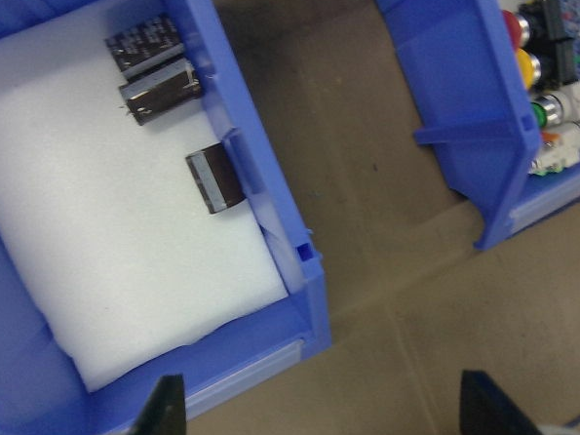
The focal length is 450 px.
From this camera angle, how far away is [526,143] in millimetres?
275

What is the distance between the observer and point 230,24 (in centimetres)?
36.6

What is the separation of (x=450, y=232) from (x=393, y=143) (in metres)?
0.104

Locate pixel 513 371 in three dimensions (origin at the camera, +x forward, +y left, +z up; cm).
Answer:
(46.5, -23.1, -15.9)

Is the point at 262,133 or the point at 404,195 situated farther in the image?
the point at 404,195

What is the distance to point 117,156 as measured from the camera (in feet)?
1.118

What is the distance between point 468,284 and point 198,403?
0.280 m

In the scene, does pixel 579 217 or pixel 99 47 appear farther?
pixel 579 217

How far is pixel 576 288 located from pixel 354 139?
29.0 cm

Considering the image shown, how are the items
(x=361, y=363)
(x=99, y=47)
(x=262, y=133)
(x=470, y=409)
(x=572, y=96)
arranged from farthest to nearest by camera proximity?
(x=361, y=363), (x=572, y=96), (x=99, y=47), (x=262, y=133), (x=470, y=409)

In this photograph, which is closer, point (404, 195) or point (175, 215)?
point (175, 215)

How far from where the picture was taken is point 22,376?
275 millimetres

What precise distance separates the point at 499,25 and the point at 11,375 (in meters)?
0.351

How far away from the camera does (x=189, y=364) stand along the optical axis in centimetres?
33.6

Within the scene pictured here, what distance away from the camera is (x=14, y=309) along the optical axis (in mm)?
302

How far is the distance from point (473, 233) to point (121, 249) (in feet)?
1.050

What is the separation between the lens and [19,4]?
284mm

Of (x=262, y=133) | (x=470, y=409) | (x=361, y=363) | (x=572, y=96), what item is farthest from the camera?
(x=361, y=363)

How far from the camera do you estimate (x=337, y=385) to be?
425 millimetres

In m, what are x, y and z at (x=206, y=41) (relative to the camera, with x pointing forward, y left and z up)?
(0.226, 0.042, 0.088)

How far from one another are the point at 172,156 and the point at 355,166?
0.522ft

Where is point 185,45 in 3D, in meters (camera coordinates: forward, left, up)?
(0.292, 0.068, 0.112)

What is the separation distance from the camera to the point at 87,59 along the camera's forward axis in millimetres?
324
